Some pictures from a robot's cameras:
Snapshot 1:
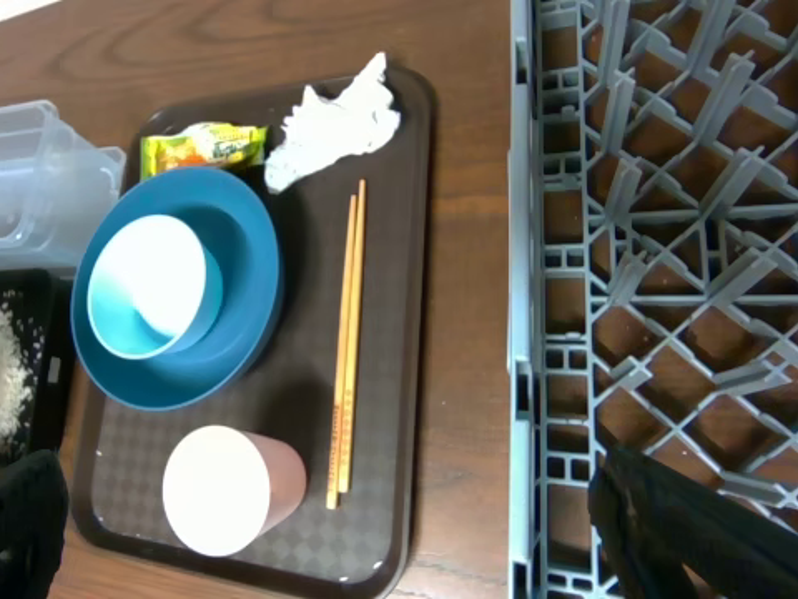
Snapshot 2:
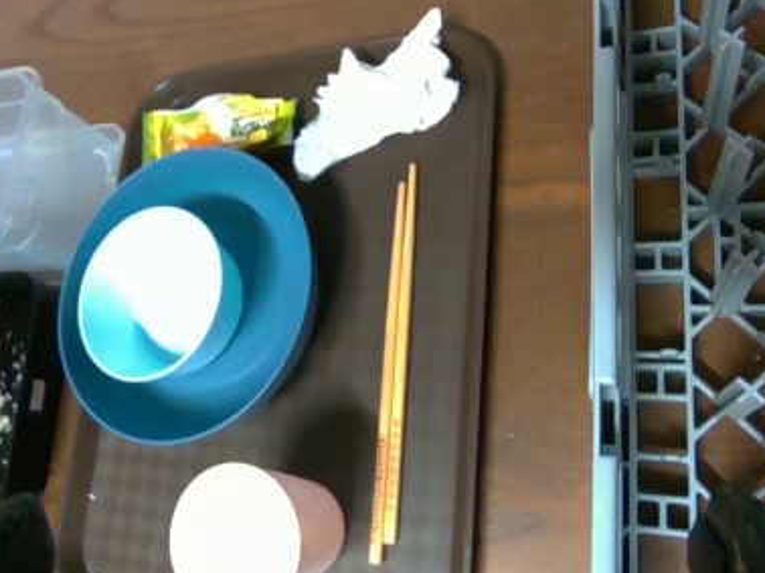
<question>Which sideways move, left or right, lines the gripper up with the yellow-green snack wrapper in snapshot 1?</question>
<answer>left</answer>
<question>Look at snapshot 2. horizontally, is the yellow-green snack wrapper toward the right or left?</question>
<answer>left</answer>
